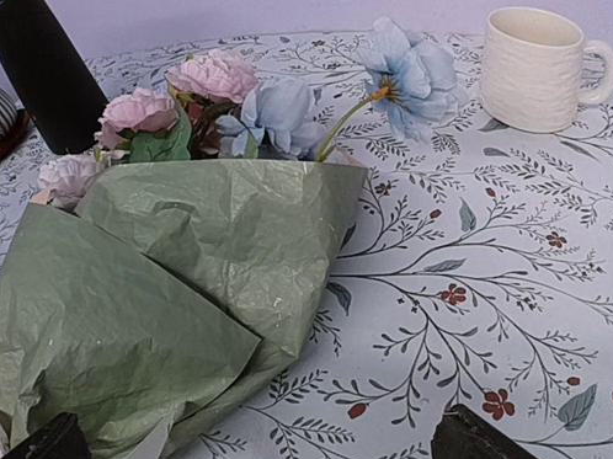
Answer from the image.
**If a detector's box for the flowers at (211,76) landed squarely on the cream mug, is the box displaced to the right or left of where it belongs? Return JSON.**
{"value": "right"}

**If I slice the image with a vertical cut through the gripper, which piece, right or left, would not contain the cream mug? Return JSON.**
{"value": "left"}

